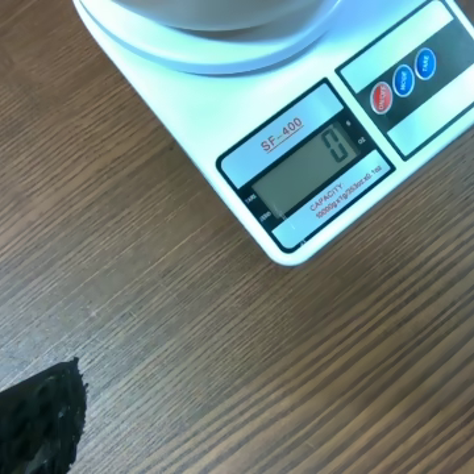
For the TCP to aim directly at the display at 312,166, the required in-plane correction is 0.9 cm right and 1.4 cm up.
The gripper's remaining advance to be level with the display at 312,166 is 12.5 cm.
